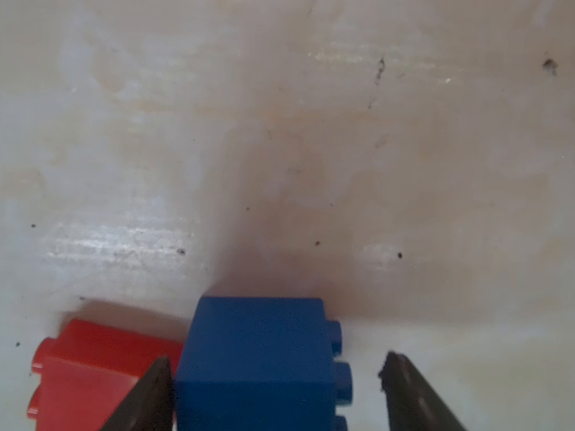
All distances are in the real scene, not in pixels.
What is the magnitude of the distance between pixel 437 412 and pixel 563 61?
3.50 inches

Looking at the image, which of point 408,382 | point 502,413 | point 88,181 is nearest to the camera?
point 408,382

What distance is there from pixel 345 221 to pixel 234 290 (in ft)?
0.130

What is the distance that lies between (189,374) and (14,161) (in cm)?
7.4

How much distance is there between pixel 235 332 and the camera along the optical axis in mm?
108

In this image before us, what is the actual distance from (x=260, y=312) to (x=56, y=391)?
0.061 metres

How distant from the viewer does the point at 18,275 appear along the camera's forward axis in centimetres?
11.8

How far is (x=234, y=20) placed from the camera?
9.3 cm

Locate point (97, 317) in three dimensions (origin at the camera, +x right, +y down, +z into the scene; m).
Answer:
(-0.060, 0.030, 0.124)

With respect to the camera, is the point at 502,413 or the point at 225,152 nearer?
the point at 225,152

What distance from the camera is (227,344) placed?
0.343 ft

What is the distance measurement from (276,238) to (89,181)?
57 millimetres

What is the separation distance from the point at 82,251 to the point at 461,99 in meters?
0.117

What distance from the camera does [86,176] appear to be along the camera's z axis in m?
0.107

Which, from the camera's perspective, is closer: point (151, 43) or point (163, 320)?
point (151, 43)

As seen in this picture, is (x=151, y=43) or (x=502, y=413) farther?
(x=502, y=413)

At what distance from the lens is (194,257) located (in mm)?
117

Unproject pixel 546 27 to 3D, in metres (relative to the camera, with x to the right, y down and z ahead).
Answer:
(0.068, -0.046, 0.097)

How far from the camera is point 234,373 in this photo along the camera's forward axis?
0.096 metres

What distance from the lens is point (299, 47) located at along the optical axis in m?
0.096

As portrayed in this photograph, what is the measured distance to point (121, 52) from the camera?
0.095 m

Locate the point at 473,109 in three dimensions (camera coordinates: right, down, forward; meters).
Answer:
(0.051, -0.028, 0.104)

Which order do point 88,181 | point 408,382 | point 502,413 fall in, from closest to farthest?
point 408,382 < point 88,181 < point 502,413
